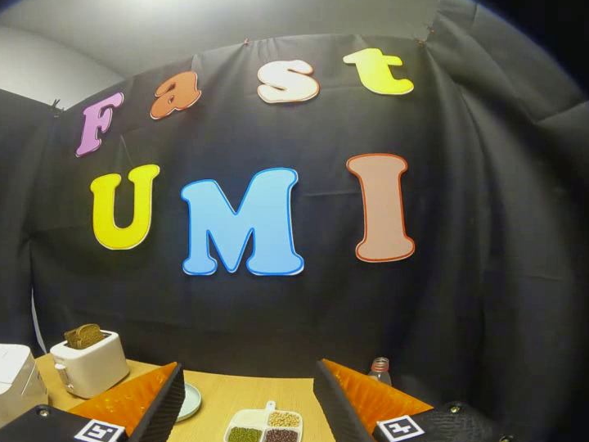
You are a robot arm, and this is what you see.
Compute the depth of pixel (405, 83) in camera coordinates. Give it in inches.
26.5 in
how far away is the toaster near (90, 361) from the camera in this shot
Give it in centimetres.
40.9 cm
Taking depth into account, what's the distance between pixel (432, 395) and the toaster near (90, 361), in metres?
0.959 m
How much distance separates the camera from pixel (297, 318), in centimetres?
63.0 cm
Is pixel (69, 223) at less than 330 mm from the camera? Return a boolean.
false
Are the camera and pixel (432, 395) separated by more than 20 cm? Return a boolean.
true
